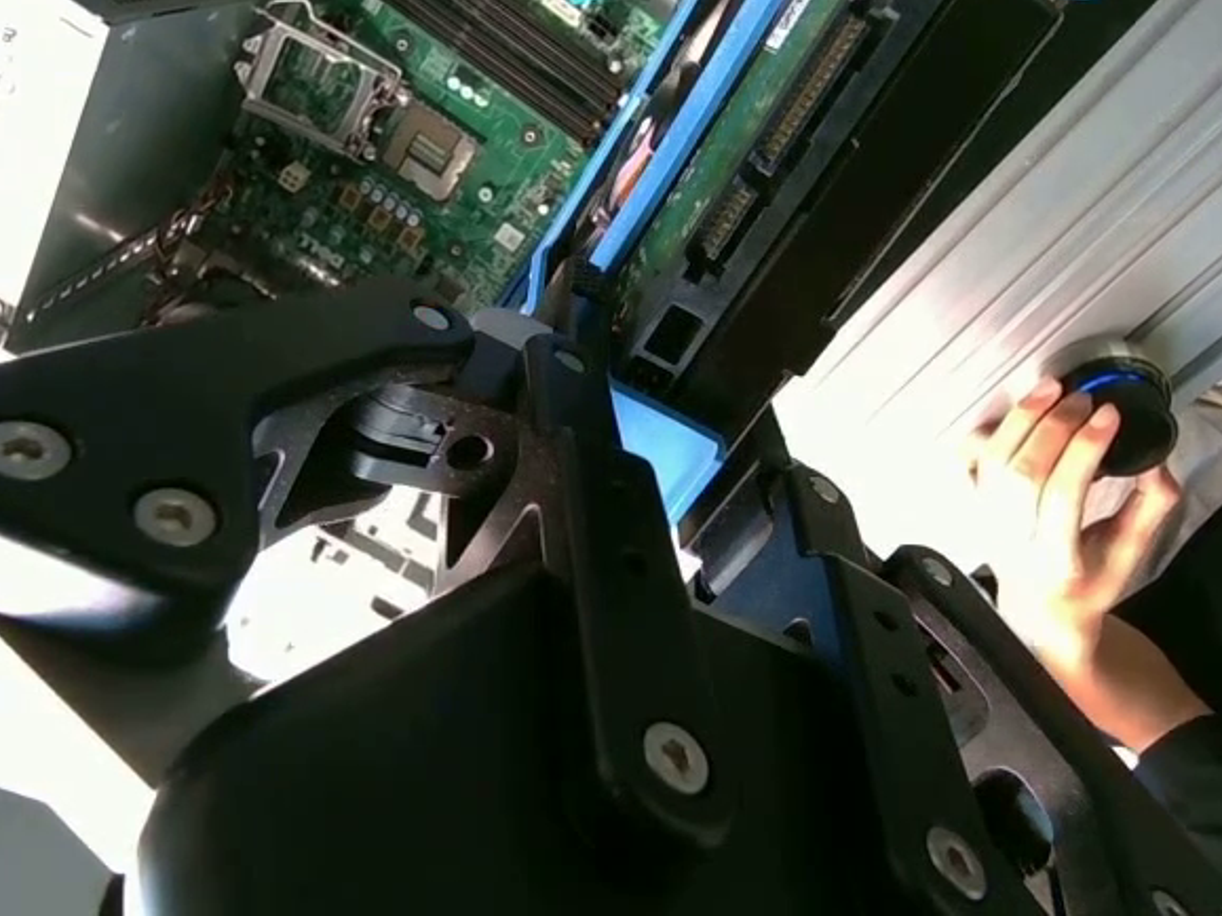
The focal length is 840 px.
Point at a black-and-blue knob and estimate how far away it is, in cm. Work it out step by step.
Pixel: (1119, 406)
Edges: (1091, 338), (1154, 464)
Apparent size = √((1154 − 1091)² + (464 − 338)²) = 141 px
Real size ≈ 7.5 cm
Distance = focal length × real size ÷ apparent size = 840 × 7.5 ÷ 141 = 44.7 cm
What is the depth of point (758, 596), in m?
0.118
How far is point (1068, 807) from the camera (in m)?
0.090
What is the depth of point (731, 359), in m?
0.136
